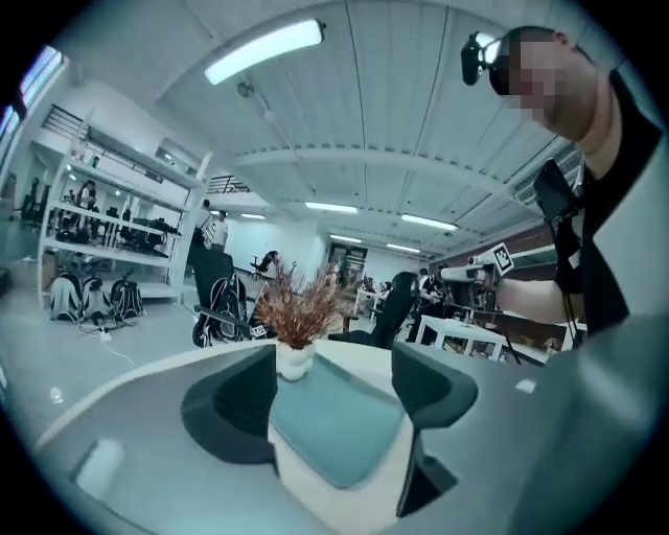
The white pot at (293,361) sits 30.1 cm from the camera.
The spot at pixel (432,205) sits 293.0 cm from the camera.
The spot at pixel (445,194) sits 245.1 cm from the camera.
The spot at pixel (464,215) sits 281.8 cm from the camera.
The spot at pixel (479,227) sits 302.3 cm from the camera.
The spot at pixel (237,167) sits 276.7 cm from the camera.
